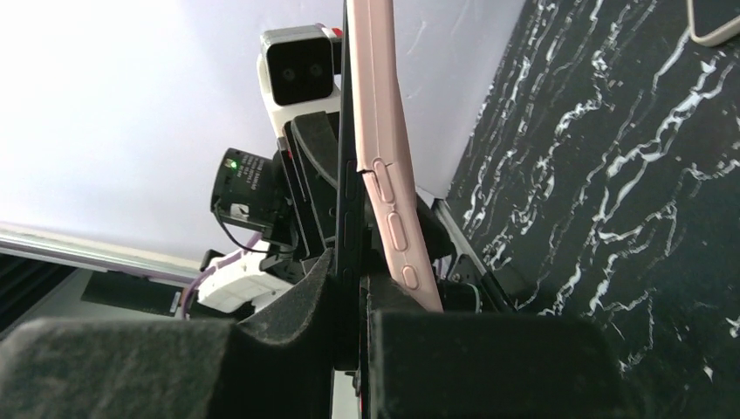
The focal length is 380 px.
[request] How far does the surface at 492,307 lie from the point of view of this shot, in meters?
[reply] About 0.472 m from the camera.
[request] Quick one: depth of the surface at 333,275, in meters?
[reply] 0.114 m, roughly.
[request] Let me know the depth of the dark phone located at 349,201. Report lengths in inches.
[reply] 4.6 in, roughly.
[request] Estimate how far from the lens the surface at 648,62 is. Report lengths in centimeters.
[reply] Depth: 33.3 cm.
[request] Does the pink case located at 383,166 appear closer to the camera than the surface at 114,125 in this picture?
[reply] yes
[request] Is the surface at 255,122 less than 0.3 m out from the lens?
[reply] no
